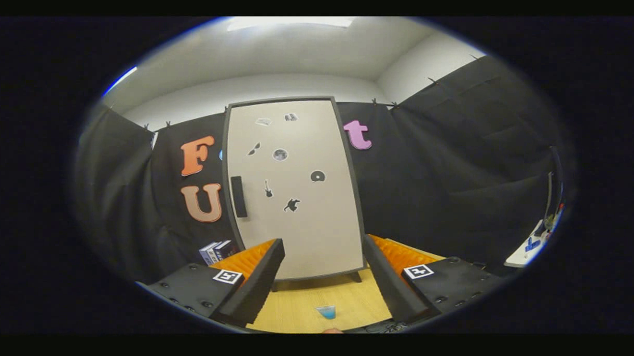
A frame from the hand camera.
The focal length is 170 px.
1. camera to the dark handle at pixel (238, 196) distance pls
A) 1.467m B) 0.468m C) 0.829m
B) 0.468m
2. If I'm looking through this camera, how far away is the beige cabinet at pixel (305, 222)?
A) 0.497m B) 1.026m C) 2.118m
A) 0.497m
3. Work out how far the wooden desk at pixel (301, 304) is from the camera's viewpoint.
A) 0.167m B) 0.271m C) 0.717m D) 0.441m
D) 0.441m
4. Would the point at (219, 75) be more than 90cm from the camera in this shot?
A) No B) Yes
B) Yes
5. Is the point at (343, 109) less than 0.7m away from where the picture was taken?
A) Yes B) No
B) No
